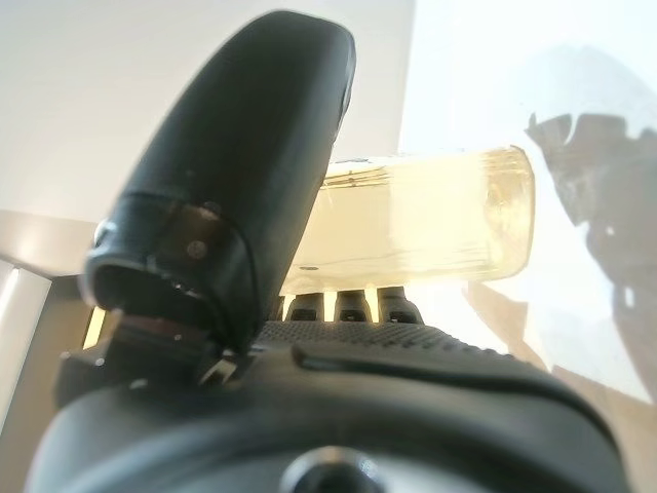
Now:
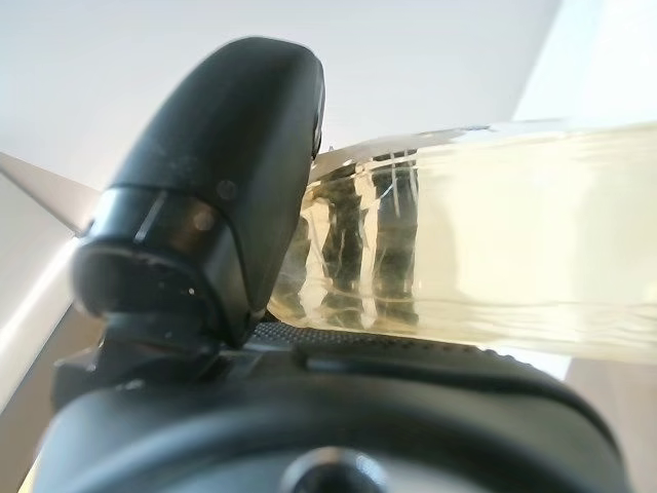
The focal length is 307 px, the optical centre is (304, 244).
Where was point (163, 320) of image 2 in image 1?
on the gripper
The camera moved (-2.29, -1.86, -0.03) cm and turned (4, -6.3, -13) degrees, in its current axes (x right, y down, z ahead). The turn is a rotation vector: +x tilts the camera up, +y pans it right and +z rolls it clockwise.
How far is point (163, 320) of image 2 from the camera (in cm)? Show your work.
Match in image 1: it moves with the camera, so can't triangulate
Estimated depth ≈ 5.3 cm
